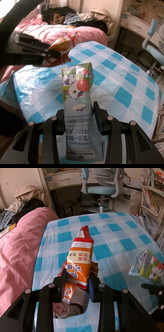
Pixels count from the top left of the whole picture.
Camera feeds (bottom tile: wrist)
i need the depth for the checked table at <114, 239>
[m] 0.276m
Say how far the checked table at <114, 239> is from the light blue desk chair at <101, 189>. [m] 0.578m
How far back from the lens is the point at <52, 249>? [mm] 265mm
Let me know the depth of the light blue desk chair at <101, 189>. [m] 0.543m
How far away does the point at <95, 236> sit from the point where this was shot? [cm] 29.2cm
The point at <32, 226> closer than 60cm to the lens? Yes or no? Yes
